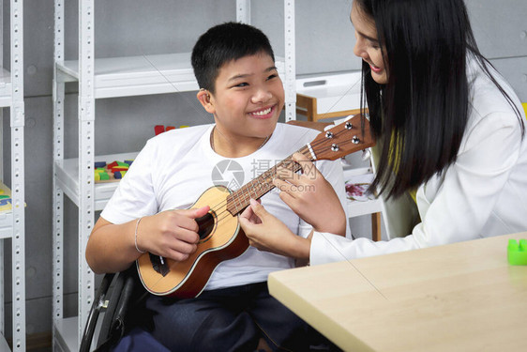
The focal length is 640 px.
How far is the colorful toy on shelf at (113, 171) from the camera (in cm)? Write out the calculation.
Opposite edges: (94, 163), (133, 161)
True span ≈ 11.6 cm
Span in pixels = sqrt((133 - 94)^2 + (163 - 161)^2) = 39 px
Distance = focal length * true span / span in pixels = 640 * 11.6 / 39 = 190.4 cm
